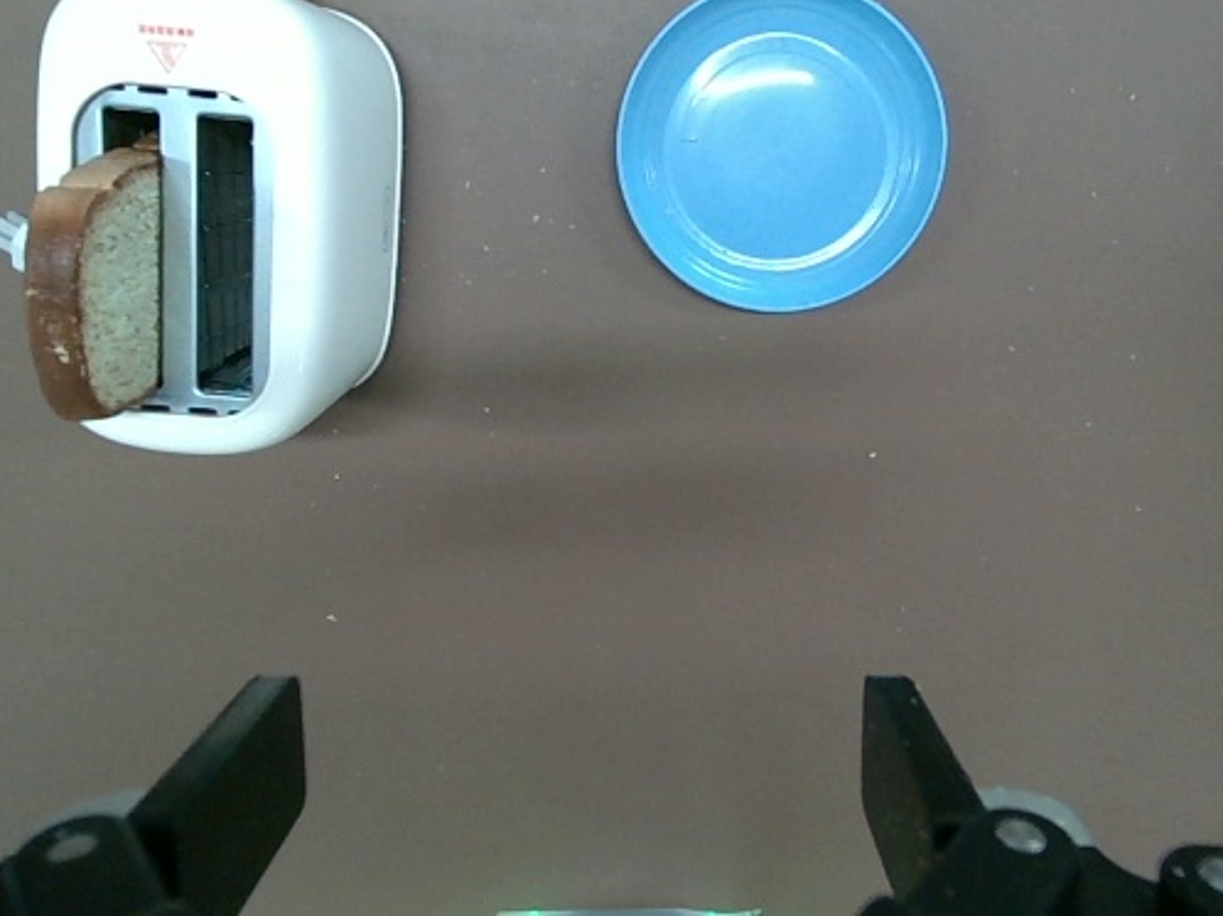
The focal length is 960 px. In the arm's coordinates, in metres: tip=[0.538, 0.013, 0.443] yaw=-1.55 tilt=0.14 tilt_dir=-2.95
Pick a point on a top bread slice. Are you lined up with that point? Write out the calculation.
Top bread slice: at (94, 337)
Where the gripper would land: (613, 277)
Offset right in the picture ≈ -0.206 m
Offset up in the picture ≈ 0.016 m (as if seen from straight overhead; perspective puts the point's pixel below the landing spot)
Picture right, in the arm's axes = (cos(yaw), sin(yaw)) = (cos(-1.55), sin(-1.55)) = (0.021, -1.000)
Picture up, in the arm's axes = (-sin(yaw), cos(yaw)) = (1.000, 0.021)
Move = offset right * picture right + offset up * picture up = -0.206 * (0.021, -1.000) + 0.016 * (1.000, 0.021) = (0.012, 0.206) m
Goal = tip + move = (0.538, 0.013) + (0.012, 0.206) = (0.550, 0.219) m
Distance to move = sqrt(0.012^2 + 0.206^2) = 0.206 m
Lined up (within 0.02 m)? 0.206 >= 0.02, so no
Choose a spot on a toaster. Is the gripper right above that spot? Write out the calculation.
Toaster: at (271, 99)
Where the gripper would land: (613, 277)
Offset right in the picture ≈ -0.148 m
Offset up in the picture ≈ 0.109 m
Picture right, in the arm's axes = (cos(yaw), sin(yaw)) = (cos(-1.55), sin(-1.55)) = (0.021, -1.000)
Picture up, in the arm's axes = (-sin(yaw), cos(yaw)) = (1.000, 0.021)
Move = offset right * picture right + offset up * picture up = -0.148 * (0.021, -1.000) + 0.109 * (1.000, 0.021) = (0.106, 0.150) m
Goal = tip + move = (0.538, 0.013) + (0.106, 0.150) = (0.644, 0.163) m
Distance to move = sqrt(0.106^2 + 0.150^2) = 0.184 m
Lined up (within 0.02 m)? 0.184 >= 0.02, so no
